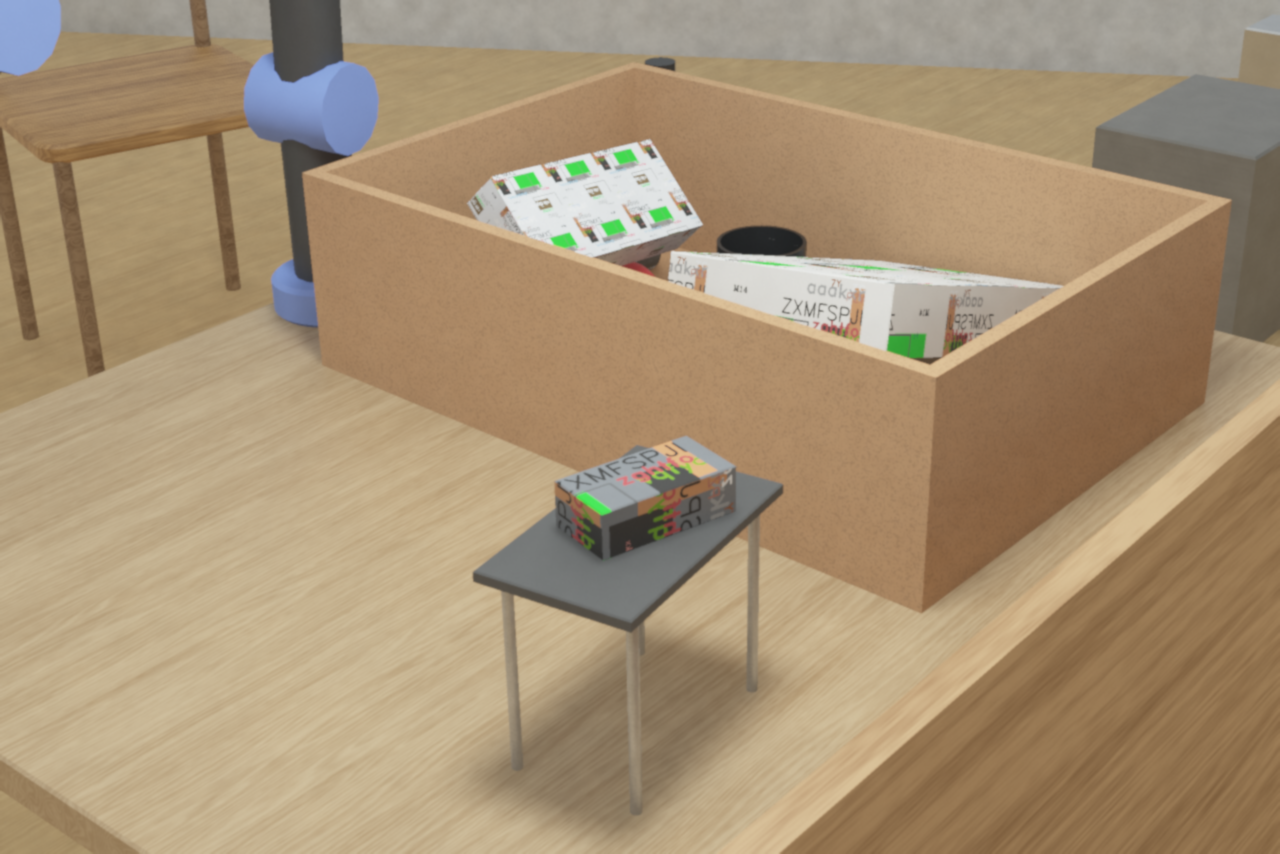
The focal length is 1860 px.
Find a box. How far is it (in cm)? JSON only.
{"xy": [645, 497], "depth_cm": 101.1}
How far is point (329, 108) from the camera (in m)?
1.55
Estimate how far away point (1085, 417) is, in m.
1.31
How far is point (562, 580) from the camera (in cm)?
99.3
